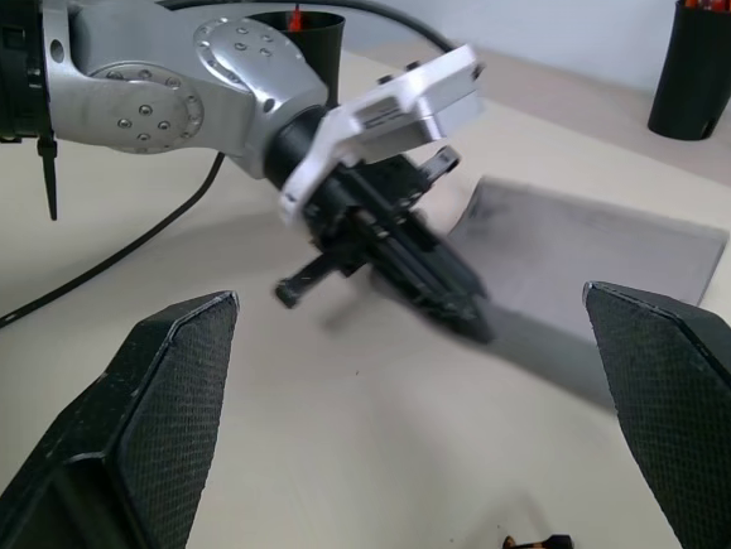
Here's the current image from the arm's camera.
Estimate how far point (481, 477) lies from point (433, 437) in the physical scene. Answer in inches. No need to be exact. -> ~1 in.
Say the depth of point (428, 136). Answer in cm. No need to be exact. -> ~18 cm.
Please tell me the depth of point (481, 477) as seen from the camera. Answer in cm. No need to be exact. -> ~20 cm.
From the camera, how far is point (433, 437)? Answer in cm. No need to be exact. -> ~21 cm.
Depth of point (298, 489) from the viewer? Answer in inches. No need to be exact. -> ~8 in.
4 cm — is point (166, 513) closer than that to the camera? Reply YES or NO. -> NO.
